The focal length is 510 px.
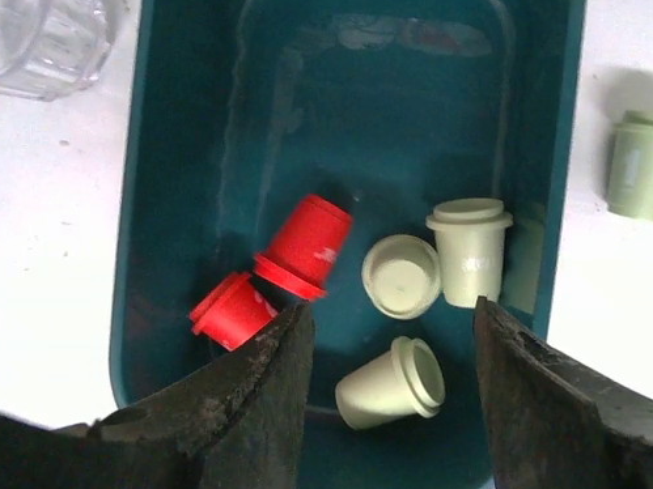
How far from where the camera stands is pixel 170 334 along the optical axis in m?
0.231

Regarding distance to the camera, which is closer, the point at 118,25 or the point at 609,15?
the point at 609,15

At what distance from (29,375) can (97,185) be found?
11.4cm

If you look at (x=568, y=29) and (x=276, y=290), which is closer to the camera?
(x=568, y=29)

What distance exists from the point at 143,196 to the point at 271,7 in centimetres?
11.7

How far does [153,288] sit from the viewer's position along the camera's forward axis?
22.0cm

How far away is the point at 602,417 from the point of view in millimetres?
65

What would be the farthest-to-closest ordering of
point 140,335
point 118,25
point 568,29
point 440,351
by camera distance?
point 118,25 > point 440,351 > point 140,335 > point 568,29

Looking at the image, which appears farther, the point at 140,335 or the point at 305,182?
the point at 305,182

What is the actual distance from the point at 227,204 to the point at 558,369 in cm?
19.6

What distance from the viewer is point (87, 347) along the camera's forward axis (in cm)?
28.8

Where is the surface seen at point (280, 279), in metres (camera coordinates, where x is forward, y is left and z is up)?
(0.230, 0.020, -0.015)

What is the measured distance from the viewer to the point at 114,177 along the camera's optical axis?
0.280 metres

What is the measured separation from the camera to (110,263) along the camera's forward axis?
282mm

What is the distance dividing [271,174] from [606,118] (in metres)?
0.161

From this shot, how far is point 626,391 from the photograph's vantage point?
0.252ft

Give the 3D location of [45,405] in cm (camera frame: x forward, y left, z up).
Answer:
(29.5, 15.6, -9.0)

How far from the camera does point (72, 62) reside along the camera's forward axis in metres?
0.258

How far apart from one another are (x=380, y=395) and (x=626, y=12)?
0.205 meters

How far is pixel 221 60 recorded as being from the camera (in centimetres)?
24.7

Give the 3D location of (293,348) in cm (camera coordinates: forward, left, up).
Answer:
(11.4, 0.7, -2.3)

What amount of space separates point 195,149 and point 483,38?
14.2 cm

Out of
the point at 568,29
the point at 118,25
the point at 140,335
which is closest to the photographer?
the point at 568,29
